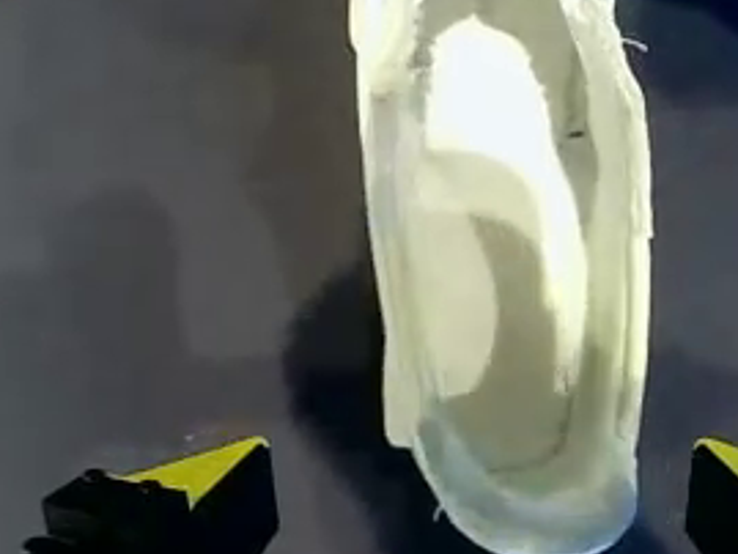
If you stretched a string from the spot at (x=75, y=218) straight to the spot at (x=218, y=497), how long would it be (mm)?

221

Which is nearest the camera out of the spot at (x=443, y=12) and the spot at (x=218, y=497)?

spot at (x=218, y=497)

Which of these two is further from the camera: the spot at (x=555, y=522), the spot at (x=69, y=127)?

spot at (x=69, y=127)

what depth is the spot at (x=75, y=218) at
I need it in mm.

262

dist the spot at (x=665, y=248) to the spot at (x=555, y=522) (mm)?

151

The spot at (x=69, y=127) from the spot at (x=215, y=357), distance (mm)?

141

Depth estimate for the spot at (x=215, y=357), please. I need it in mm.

248

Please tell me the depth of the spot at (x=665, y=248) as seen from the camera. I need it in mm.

222

